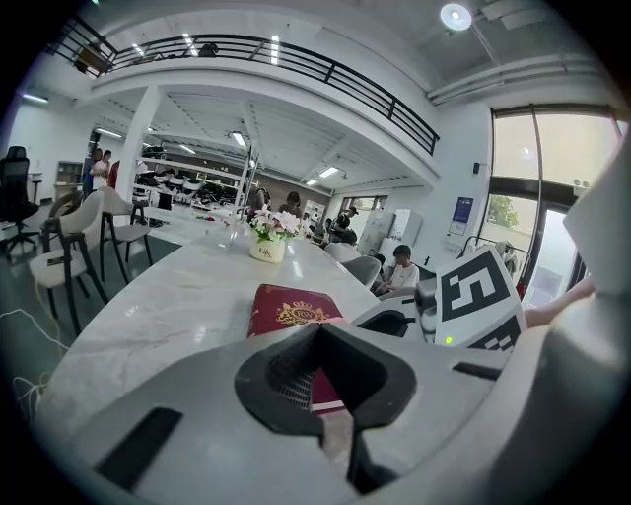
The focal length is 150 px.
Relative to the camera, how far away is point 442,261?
218.0 centimetres

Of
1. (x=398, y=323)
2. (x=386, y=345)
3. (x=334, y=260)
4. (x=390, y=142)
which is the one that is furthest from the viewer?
(x=390, y=142)

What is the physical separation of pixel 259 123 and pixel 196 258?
12.539 ft

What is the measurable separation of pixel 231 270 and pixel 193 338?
23.7 centimetres

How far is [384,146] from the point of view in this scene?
2019 mm

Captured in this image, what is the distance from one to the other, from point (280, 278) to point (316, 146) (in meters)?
3.812

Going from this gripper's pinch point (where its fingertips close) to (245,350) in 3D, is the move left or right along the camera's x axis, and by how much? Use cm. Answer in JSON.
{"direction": "left", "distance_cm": 4.4}

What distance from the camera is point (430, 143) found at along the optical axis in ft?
7.917

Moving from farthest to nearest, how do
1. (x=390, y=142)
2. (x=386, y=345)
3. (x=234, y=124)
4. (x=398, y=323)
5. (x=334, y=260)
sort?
(x=234, y=124) → (x=390, y=142) → (x=334, y=260) → (x=398, y=323) → (x=386, y=345)

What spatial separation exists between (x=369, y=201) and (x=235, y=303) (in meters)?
4.804

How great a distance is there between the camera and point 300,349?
0.079m

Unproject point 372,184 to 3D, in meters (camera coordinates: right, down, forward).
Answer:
(1.724, -2.050, 4.251)

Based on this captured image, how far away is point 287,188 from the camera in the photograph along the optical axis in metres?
5.156

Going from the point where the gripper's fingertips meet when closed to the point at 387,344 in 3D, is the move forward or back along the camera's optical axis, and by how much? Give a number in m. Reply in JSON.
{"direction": "back", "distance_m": 0.044}

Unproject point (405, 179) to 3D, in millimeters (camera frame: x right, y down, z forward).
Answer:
(2208, -1784, 3167)

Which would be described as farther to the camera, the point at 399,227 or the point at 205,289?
the point at 399,227

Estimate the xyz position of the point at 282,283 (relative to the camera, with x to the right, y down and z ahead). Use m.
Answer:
(-0.097, 0.093, 0.412)

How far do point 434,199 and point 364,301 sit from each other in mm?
3269

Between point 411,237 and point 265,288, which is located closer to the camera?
point 265,288

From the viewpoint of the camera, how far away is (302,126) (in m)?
2.528

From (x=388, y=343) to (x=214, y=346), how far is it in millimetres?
225

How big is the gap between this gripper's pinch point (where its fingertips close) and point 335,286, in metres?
0.413

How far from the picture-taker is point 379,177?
3.792 metres

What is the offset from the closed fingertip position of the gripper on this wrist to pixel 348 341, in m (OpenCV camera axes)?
(0.011, 0.000, -0.031)

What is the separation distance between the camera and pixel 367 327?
0.565 ft

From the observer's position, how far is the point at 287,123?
8.224 ft

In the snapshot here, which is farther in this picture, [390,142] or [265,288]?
[390,142]
